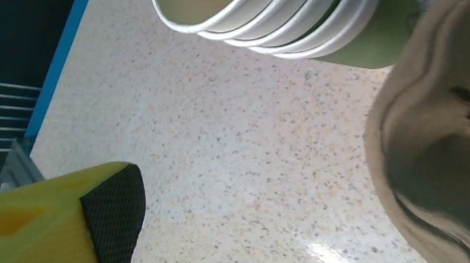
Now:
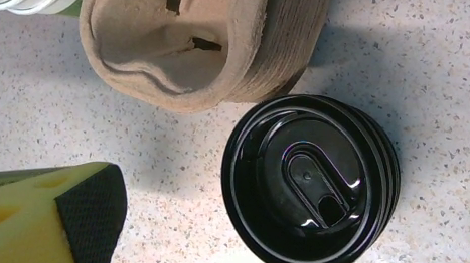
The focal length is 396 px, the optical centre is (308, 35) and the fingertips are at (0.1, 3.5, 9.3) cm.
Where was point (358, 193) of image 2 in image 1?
out of view
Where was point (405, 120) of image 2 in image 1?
out of view
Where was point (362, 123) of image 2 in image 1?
out of view
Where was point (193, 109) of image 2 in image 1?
out of view
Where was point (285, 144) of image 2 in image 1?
out of view
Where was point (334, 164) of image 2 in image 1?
out of view
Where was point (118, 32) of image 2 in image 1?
[406, 143]
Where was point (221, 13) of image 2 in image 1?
out of view
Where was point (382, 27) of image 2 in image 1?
out of view
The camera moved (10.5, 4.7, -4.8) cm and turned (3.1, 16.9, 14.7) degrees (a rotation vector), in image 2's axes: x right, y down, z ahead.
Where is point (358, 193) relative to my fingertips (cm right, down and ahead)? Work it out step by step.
In image 1: out of view, so can't triangulate
Depth by eye: about 20.1 cm
Right of the camera = (x - centre x) * depth / focal length = (358 - 308) * 20.1 / 396 = 2.5 cm
Down from the camera = (y - centre y) * depth / focal length = (193 - 35) * 20.1 / 396 = 8.0 cm
Offset = (right, down, depth) - fingertips = (2.5, 8.0, 20.1) - (0.1, 3.5, 9.3) = (2.4, 4.5, 10.8) cm
Between the fingers? no
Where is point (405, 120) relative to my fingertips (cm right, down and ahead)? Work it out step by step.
In image 1: out of view, so can't triangulate
Depth by eye: about 25.3 cm
Right of the camera = (x - centre x) * depth / focal length = (405 - 308) * 25.3 / 396 = 6.2 cm
Down from the camera = (y - centre y) * depth / focal length = (120 - 35) * 25.3 / 396 = 5.4 cm
Offset = (right, down, depth) - fingertips = (6.2, 5.4, 25.3) - (0.1, 3.5, 9.3) = (6.1, 1.9, 16.0) cm
Between the fingers? no
